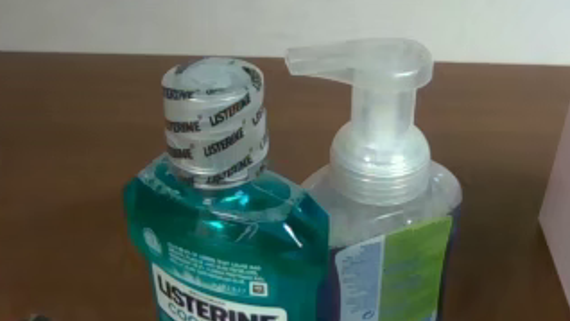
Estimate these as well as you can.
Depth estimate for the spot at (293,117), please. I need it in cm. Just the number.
51.2
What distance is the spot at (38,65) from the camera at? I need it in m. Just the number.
0.613
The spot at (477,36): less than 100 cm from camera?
Yes
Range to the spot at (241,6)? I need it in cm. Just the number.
59.9
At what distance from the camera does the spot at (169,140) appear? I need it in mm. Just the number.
186
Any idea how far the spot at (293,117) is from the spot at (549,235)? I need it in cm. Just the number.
23.8
